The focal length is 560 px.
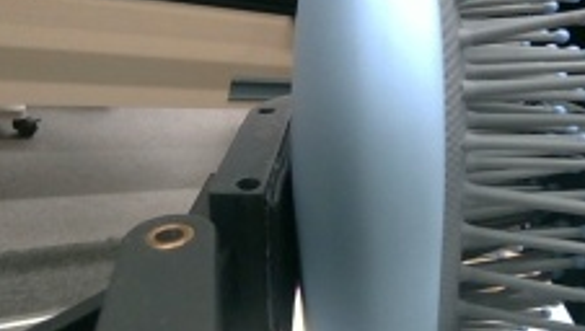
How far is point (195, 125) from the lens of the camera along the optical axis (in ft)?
6.826

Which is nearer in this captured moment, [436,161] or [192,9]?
[436,161]

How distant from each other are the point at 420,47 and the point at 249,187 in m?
0.033

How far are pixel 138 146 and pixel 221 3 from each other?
0.992 m

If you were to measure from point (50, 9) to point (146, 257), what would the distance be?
1262mm

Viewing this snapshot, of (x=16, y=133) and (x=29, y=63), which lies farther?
(x=16, y=133)

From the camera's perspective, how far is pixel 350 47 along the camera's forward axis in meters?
0.066

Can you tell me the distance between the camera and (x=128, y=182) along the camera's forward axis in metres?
1.676

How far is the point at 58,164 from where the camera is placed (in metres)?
1.679

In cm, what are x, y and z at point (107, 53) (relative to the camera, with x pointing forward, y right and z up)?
(129.3, -41.0, 25.5)

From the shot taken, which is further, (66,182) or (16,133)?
(16,133)

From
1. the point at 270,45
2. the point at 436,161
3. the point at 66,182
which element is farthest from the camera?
the point at 66,182

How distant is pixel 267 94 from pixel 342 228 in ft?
4.816

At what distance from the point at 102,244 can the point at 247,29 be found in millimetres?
624

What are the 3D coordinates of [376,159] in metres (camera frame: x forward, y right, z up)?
(0.065, 0.010, 0.001)

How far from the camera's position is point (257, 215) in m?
0.079

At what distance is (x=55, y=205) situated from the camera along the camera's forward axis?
152.0cm

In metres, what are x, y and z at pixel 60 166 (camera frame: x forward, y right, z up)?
(1.675, -0.646, 0.002)

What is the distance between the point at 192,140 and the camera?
1.970 m

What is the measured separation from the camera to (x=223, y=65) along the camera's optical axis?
1421mm

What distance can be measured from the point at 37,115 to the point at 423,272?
77.89 inches

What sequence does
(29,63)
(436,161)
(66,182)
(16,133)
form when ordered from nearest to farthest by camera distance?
(436,161), (29,63), (66,182), (16,133)

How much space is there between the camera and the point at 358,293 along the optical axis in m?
0.069
